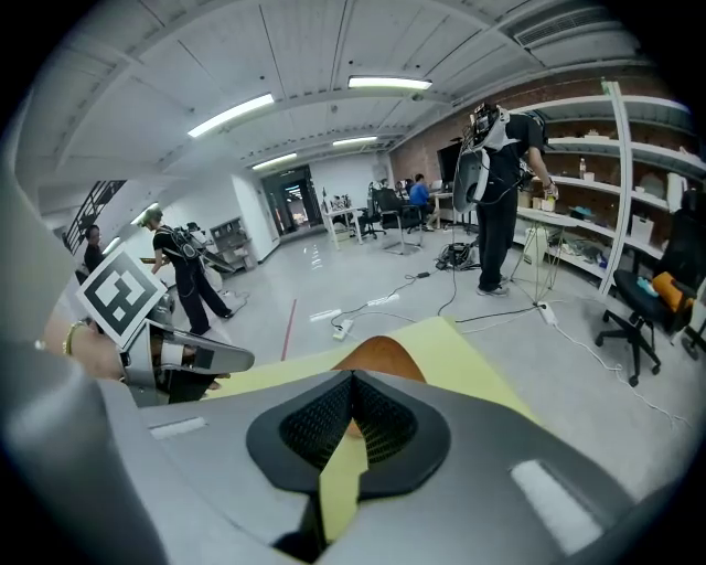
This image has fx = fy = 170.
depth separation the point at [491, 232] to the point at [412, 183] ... 2.44 metres
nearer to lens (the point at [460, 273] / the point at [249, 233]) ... the point at [460, 273]
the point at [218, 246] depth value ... 3.36 metres
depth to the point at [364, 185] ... 4.77 metres
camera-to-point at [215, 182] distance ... 2.81 metres
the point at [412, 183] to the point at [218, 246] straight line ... 4.85 metres
